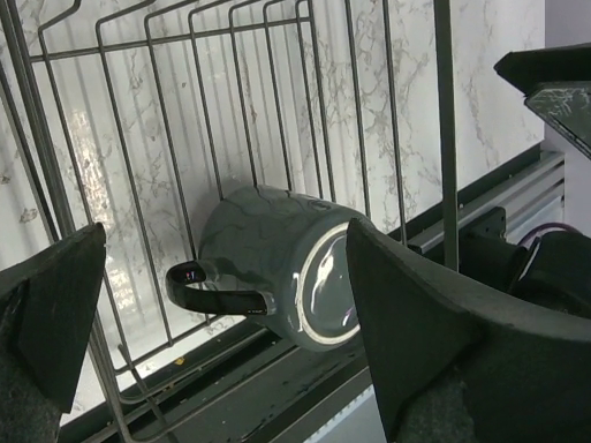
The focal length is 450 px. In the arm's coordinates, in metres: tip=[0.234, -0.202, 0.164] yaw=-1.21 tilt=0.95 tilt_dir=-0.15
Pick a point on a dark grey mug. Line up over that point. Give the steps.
Dark grey mug: pixel (271, 262)
Spot straight below the gripper: (86, 188)
Error right in the image ≈ 0.072 m
Error up in the image ≈ -0.037 m
Image right, in the arm's axes = (cos(yaw), sin(yaw)) = (cos(-1.21), sin(-1.21)) = (0.353, -0.936)
Image up, in the arm's axes = (-sin(yaw), cos(yaw)) = (0.936, 0.353)
Move = error right · image right + error up · image up = 0.072 · (0.353, -0.936) + (-0.037) · (0.936, 0.353) = (-0.009, -0.080) m
New position = tip + move = (0.234, -0.202) + (-0.009, -0.080) = (0.225, -0.282) m
Length of the move = √((-0.009)² + (-0.080)²) = 0.081 m
Lined up before moving (within 0.02 m)? 0.081 ≥ 0.02, so no
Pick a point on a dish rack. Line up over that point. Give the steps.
Dish rack: pixel (163, 85)
Spot straight below the gripper: (86, 188)
Error right in the image ≈ 0.052 m
Error up in the image ≈ 0.065 m
Image right, in the arm's axes = (cos(yaw), sin(yaw)) = (cos(-1.21), sin(-1.21)) = (0.353, -0.936)
Image up, in the arm's axes = (-sin(yaw), cos(yaw)) = (0.936, 0.353)
Move = error right · image right + error up · image up = 0.052 · (0.353, -0.936) + 0.065 · (0.936, 0.353) = (0.079, -0.026) m
New position = tip + move = (0.234, -0.202) + (0.079, -0.026) = (0.313, -0.228) m
Length of the move = √(0.079² + (-0.026)²) = 0.083 m
Lined up before moving (within 0.02 m)? 0.083 ≥ 0.02, so no
